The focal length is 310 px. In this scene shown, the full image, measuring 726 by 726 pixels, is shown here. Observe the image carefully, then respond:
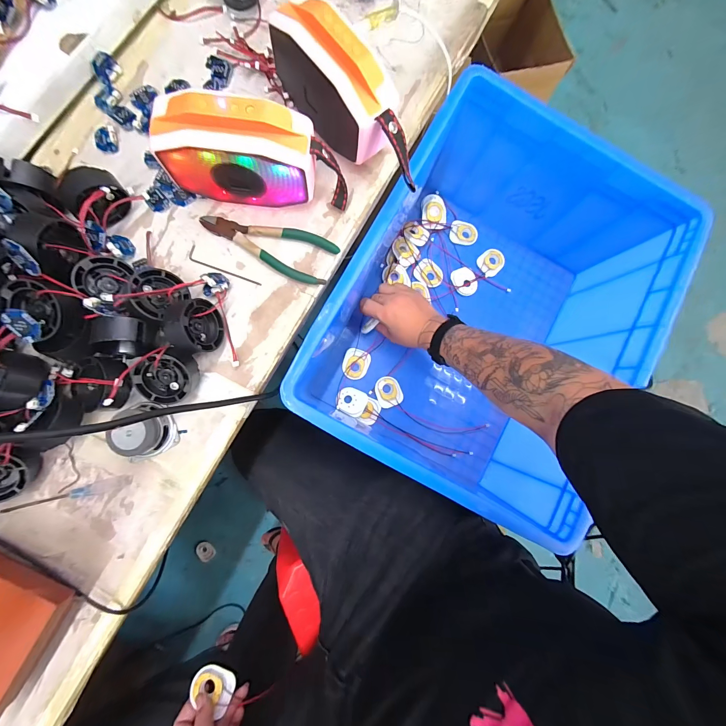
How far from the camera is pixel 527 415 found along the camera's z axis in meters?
0.334

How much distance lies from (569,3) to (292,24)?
1.810 metres

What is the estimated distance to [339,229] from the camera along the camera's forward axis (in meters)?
0.363

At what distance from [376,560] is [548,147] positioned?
629mm

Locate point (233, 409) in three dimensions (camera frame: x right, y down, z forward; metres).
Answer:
(-0.140, 0.050, 0.333)

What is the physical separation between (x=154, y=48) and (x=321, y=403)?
1.695 feet

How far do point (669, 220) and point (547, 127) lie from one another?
0.782 ft

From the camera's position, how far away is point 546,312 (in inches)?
25.26

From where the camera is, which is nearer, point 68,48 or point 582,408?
point 582,408

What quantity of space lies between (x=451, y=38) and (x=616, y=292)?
17.75 inches

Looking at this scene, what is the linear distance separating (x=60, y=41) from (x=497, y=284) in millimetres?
694

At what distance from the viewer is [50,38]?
0.316 meters

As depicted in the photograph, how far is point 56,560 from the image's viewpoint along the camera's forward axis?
305 millimetres

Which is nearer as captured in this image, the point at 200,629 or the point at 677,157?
the point at 200,629

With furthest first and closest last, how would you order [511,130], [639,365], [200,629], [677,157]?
1. [677,157]
2. [200,629]
3. [511,130]
4. [639,365]

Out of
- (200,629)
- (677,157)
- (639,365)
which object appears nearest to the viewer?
(639,365)

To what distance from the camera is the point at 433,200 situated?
63.0 cm

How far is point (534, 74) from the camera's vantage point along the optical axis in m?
1.034

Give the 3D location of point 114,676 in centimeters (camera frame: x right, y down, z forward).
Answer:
(-75.9, 95.6, 94.2)

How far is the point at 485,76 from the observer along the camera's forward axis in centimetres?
42.1

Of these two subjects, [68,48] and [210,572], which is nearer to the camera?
[68,48]

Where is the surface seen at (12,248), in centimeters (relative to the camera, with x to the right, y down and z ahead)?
(-28.3, -9.2, 25.0)

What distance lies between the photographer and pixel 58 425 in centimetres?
28.5
